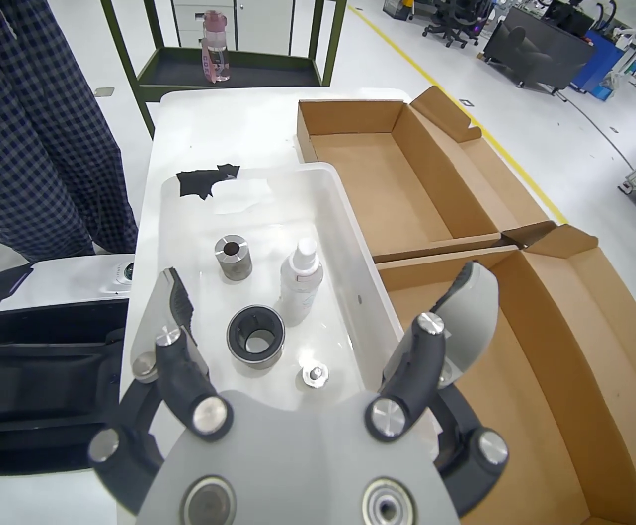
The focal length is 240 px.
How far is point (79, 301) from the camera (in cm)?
48.8
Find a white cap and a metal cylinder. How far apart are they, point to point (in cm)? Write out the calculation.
White cap: at (303, 261), depth ≈ 18.2 cm
Metal cylinder: at (230, 250), depth ≈ 28.0 cm
Offset in the image plane ≈ 8.9 cm
Depth offset = 28.0 − 18.2 = 9.8 cm
Straight-line distance = √(offset in the image plane² + depth offset²) = √(8.9² + 9.8²) = 13.2 cm
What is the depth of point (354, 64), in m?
2.088
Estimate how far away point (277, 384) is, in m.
0.252
